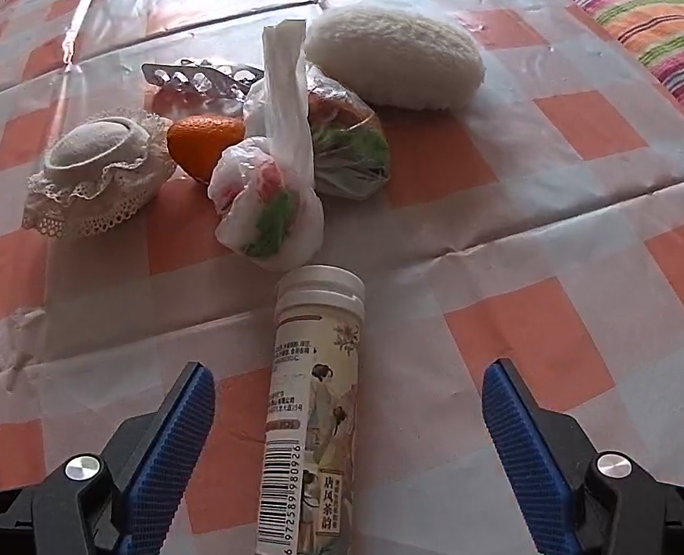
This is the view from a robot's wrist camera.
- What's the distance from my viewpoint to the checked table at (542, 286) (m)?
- The camera is 0.195 metres from the checked table at (542, 286).
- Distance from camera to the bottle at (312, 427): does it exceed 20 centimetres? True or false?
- false
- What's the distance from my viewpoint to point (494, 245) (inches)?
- Point (494, 245) sits about 8.1 inches away.
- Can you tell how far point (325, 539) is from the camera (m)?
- Its depth is about 0.124 metres.
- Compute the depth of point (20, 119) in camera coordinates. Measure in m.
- Estimated at 0.273 metres.
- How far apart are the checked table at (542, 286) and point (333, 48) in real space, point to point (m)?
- The distance is about 0.150 metres.
